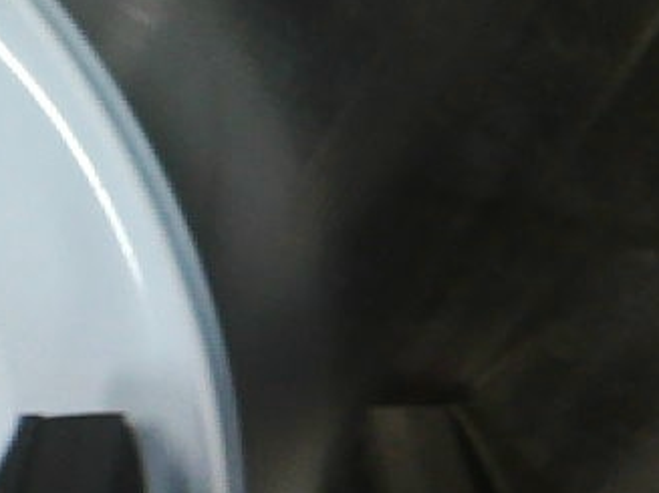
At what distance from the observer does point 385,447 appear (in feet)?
0.340

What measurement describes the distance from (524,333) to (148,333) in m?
0.046

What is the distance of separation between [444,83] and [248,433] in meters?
0.051

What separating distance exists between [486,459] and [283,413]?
0.032 metres

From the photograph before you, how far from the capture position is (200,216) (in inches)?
4.82

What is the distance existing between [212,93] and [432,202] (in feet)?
0.096

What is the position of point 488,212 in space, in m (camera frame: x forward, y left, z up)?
(0.118, -0.018, 0.004)

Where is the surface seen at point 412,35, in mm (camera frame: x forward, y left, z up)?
(114, -9, 24)

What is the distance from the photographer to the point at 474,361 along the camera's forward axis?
0.400ft

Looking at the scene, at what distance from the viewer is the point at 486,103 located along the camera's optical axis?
0.115 metres

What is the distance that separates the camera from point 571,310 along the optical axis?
0.119 metres

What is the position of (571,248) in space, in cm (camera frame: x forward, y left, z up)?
(11.7, -2.7, 0.0)

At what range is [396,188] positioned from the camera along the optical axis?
0.389 feet

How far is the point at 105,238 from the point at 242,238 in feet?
0.059

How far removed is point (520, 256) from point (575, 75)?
0.84 inches

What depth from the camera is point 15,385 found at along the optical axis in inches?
5.22

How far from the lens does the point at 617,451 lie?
122mm

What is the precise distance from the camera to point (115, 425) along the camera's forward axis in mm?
105
